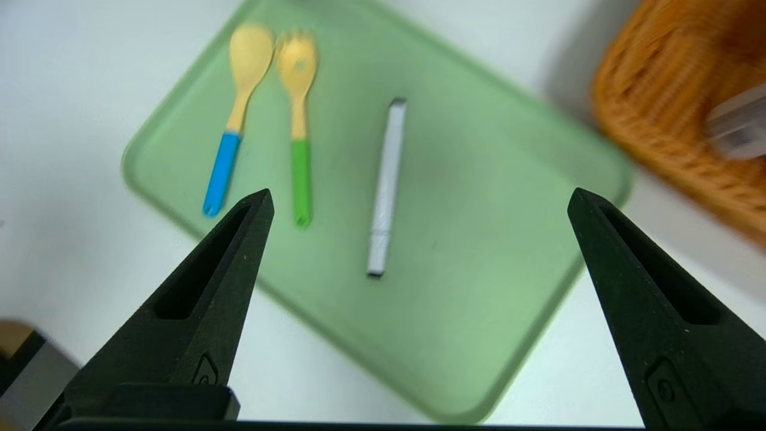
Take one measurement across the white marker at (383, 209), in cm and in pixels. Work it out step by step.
Physical size ≈ 15.4 cm
Edges: (374, 276), (399, 98)
Size in pixels = √((399 − 374)² + (276 − 98)²) = 180 px
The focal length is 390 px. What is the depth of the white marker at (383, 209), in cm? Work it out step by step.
Distance from the camera = focal length × physical size / size in pixels = 390 × 15.4 / 180 = 33.4 cm
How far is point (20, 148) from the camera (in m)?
0.365
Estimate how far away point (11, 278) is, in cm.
34.5
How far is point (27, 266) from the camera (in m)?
0.346
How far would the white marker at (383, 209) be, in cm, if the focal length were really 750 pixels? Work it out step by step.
Distance from the camera = focal length × physical size / size in pixels = 750 × 15.4 / 180 = 64.2 cm
